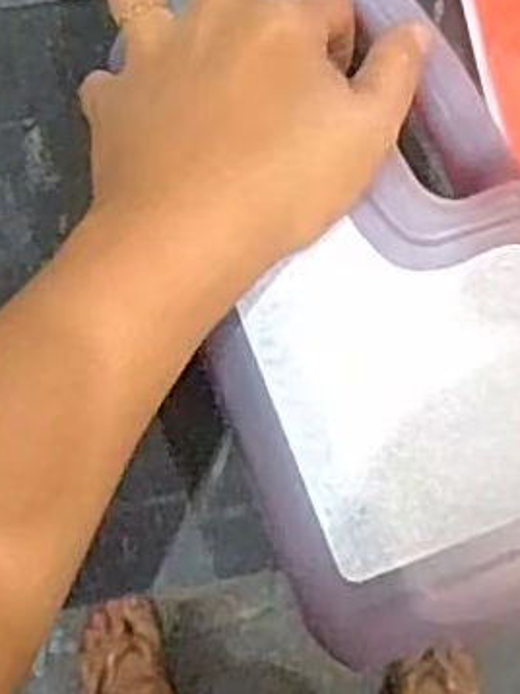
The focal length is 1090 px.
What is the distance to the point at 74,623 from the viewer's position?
1270 millimetres

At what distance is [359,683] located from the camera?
1300 mm

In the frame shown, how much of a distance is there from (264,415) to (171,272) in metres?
0.07

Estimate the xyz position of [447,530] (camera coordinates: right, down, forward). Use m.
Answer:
(0.055, 0.054, 0.335)

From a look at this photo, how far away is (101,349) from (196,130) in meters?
0.07

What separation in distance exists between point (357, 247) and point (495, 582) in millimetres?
108

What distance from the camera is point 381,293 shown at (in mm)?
339

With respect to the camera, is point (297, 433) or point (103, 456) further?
point (297, 433)

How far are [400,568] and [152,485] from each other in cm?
13.2

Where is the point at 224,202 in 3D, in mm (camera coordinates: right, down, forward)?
(-10, -40, 301)

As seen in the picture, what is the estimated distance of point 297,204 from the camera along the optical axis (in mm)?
311

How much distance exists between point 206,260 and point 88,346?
41mm

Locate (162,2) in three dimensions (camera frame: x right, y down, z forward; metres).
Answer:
(-0.033, -0.116, 0.356)

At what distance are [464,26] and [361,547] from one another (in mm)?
235

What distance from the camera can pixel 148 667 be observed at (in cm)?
125.5

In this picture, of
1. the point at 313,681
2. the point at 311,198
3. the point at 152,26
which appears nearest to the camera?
the point at 311,198

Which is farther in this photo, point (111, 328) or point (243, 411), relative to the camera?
point (243, 411)

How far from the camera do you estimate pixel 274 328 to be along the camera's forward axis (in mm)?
341

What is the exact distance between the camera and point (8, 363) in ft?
0.95

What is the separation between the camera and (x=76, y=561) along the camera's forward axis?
299mm

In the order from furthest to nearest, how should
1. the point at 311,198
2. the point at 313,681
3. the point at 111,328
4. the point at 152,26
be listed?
the point at 313,681
the point at 152,26
the point at 311,198
the point at 111,328

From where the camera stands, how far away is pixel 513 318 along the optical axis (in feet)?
1.12
